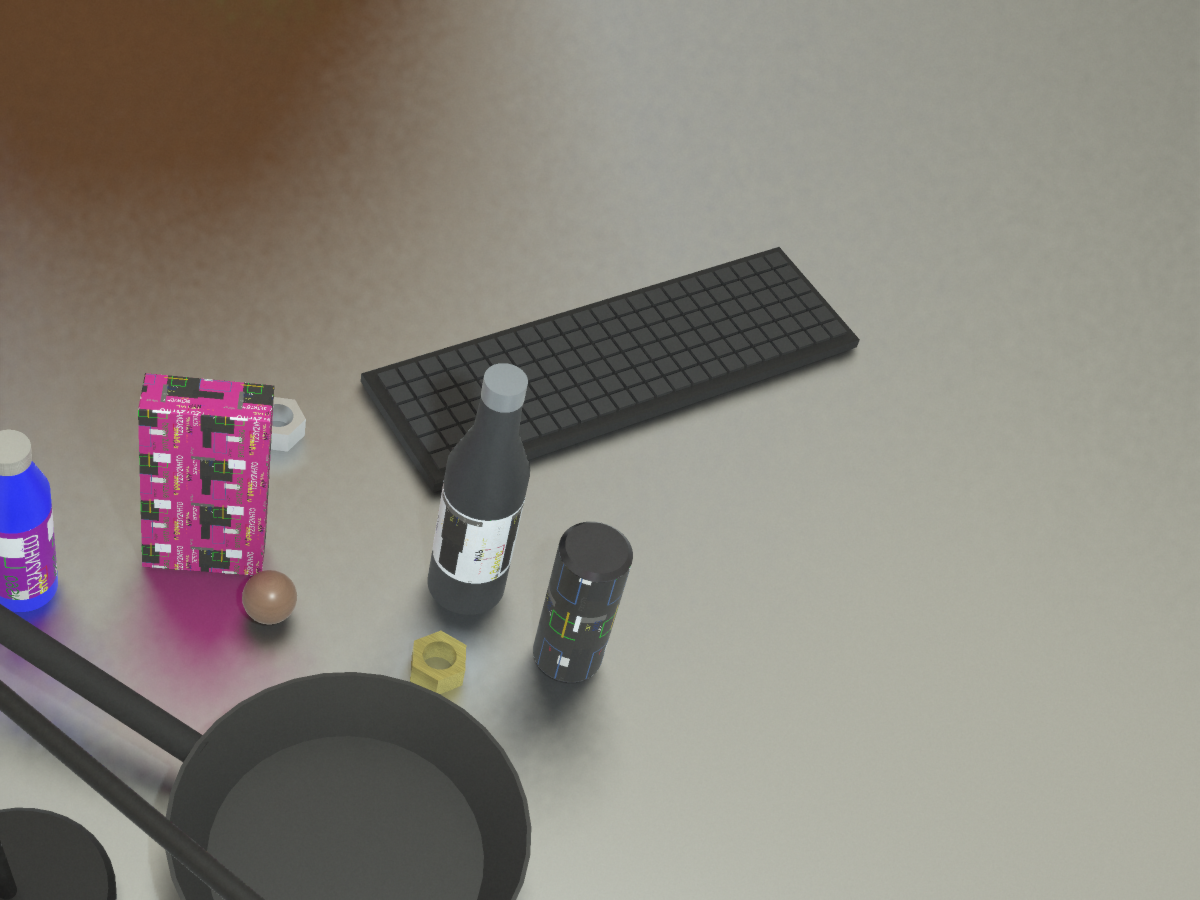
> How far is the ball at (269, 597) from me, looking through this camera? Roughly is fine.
1.3m
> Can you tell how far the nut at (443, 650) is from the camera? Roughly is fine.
1.3m
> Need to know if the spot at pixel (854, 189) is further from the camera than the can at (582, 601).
Yes
